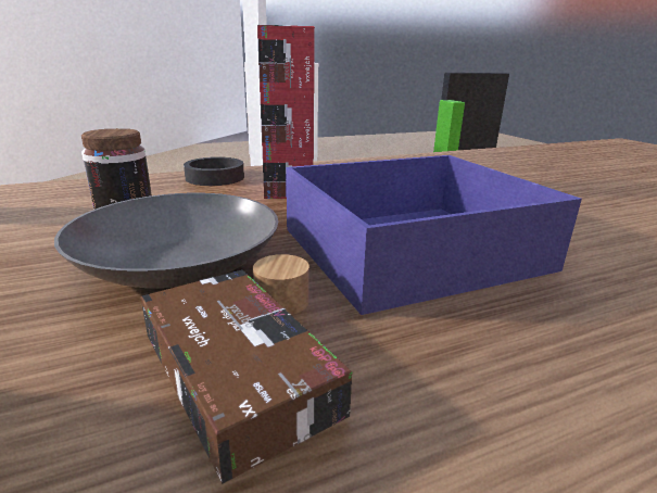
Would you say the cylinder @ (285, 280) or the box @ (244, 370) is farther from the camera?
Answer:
The cylinder is deeper.
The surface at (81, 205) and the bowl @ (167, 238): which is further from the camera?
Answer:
The surface at (81, 205) is deeper.
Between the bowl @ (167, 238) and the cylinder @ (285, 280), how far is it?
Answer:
I'd say 19 centimetres.
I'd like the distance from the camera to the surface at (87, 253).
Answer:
Somewhere near 38 centimetres.
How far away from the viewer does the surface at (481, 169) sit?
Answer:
49 centimetres, roughly.
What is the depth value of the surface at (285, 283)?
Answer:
The depth is 32 centimetres.
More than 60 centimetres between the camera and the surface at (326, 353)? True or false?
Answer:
false
